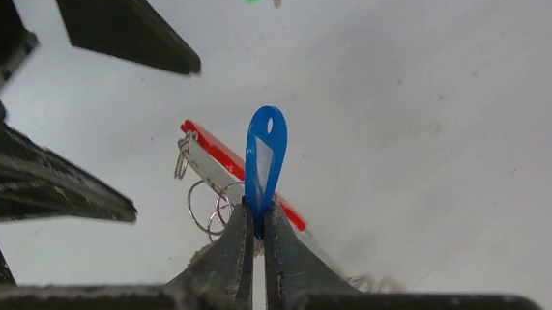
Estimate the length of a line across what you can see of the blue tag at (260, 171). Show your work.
True size ≈ 1.1 cm
Edges: (245, 169), (280, 174)
Apparent size = √((280 − 245)² + (174 − 169)²) = 35 px
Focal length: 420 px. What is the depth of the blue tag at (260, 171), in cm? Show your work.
Distance = focal length × true size / apparent size = 420 × 1.1 / 35 = 13.2 cm
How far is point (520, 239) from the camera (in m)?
0.41
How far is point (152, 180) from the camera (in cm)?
40.7
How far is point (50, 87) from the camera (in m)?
0.43
